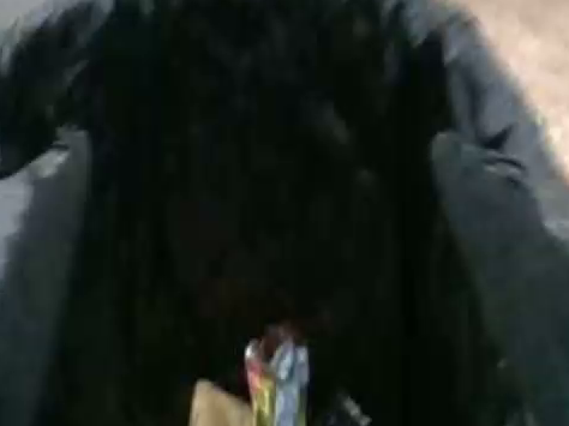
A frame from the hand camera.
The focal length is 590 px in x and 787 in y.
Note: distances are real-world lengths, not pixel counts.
the spot at column 166, row 419 distance from the spot at column 371, row 21	22 centimeters
estimated depth of the spot at column 371, row 21	25 centimeters
deeper of the spot at column 311, row 211 and the spot at column 347, row 85	the spot at column 311, row 211
the spot at column 273, row 142/the spot at column 166, row 419 farther from lens	the spot at column 166, row 419
range to the spot at column 433, row 36	22 centimeters
distance between the spot at column 191, row 83 and the spot at column 433, row 36	13 centimeters
the spot at column 191, row 83 distance from viewpoint	30 centimeters
